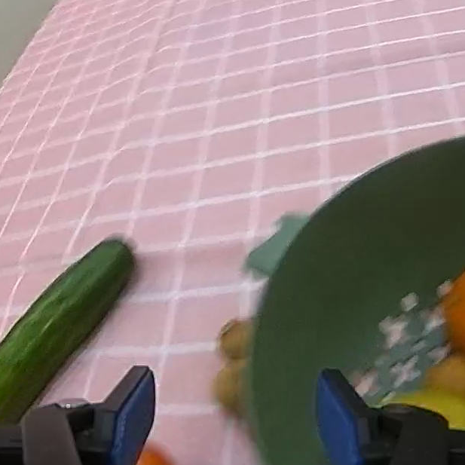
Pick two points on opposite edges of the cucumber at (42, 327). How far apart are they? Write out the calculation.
True span ≈ 3.9 cm
Endpoints: (25, 313), (73, 353)
Span in the image = sqrt((73 - 25)^2 + (353 - 313)^2) = 62 px
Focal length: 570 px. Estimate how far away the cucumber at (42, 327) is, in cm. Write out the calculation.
Depth = focal length * true span / span in the image = 570 * 3.9 / 62 = 35.9 cm
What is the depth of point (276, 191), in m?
0.379
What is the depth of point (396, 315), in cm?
28.1
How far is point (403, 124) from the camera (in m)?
0.377
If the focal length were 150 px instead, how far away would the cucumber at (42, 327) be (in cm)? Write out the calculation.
Depth = focal length * true span / span in the image = 150 * 3.9 / 62 = 9.4 cm
